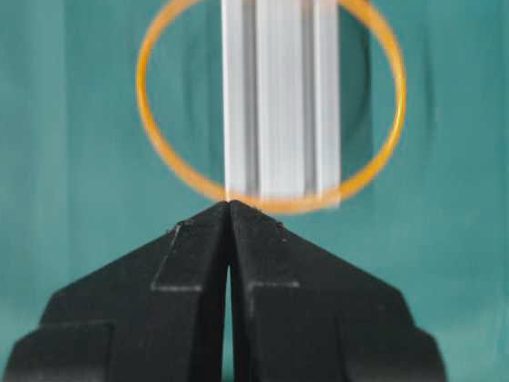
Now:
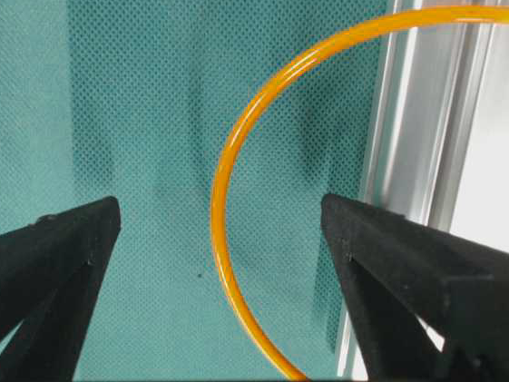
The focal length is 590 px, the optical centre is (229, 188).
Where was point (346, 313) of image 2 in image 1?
[223, 142]
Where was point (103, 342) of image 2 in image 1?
[78, 196]
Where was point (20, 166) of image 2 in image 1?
[26, 75]
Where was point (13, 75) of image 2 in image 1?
[23, 21]
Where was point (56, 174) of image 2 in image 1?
[47, 78]
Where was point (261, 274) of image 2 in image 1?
[173, 131]
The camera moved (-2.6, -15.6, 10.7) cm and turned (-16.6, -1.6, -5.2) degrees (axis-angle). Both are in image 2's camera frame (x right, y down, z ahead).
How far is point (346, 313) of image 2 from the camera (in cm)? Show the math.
In image 1: (223, 142)
Lens distortion: small
With the camera's turn undone = (223, 142) rotated by (16.6, 1.6, 5.2) degrees = (252, -39)
Parallax in y = -39 - 313 = -352 px
Pixels from centre = -39 - 188 = -227 px
Depth = (focal length · move down - pixels from centre · move ahead) / parallax = (590 · (-15.6) - (-227) · 10.7) / (-352) = (-9204 - (-2428.9)) / (-352) = -6775.1 / (-352) = 19.2 cm
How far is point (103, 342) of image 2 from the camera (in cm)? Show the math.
In image 1: (78, 196)
Lens distortion: small
With the camera's turn undone = (78, 196) rotated by (16.6, 1.6, 5.2) degrees = (97, 8)
Parallax in y = 8 - 342 = -334 px
Pixels from centre = 8 - 188 = -180 px
Depth = (focal length · move down - pixels from centre · move ahead) / parallax = (590 · (-15.6) - (-180) · 10.7) / (-334) = (-9204 - (-1926)) / (-334) = -7278 / (-334) = 21.8 cm
